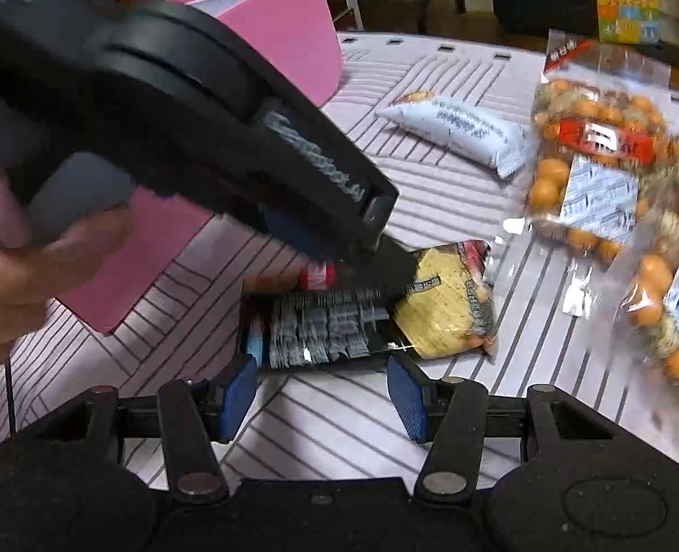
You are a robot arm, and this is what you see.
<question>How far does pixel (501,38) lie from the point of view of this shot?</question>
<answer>117.9 centimetres</answer>
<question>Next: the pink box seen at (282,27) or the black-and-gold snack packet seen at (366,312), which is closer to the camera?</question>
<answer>the black-and-gold snack packet</answer>
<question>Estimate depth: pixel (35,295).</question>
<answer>9.5 centimetres</answer>
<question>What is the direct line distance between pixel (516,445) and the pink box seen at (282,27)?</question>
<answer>28.1 centimetres</answer>
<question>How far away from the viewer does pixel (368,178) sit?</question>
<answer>10.4 centimetres</answer>
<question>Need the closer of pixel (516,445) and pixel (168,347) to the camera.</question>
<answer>pixel (516,445)</answer>
